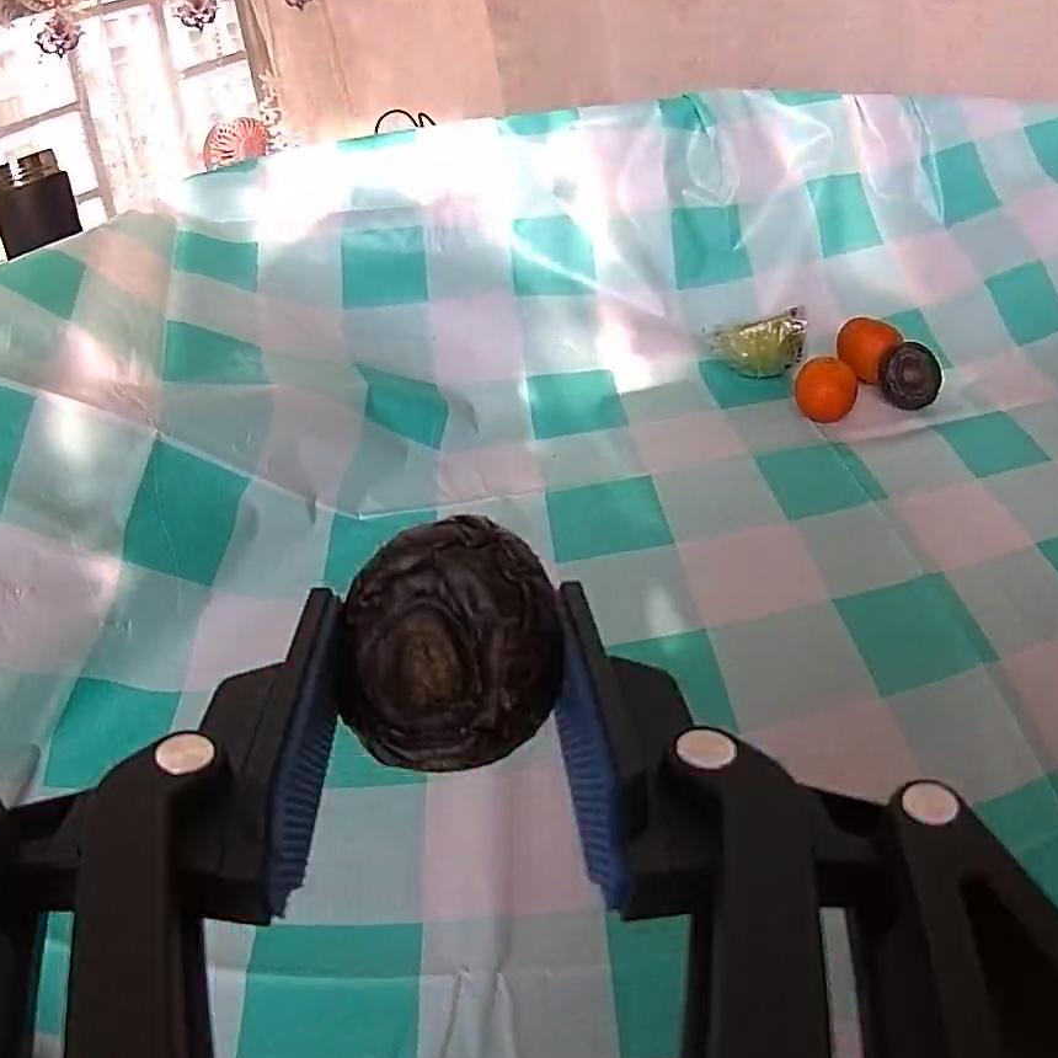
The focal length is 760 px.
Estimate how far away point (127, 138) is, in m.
1.22
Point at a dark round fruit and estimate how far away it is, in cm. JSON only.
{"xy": [449, 672], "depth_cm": 10.3}
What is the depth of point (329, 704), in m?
0.10
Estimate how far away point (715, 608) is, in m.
0.29
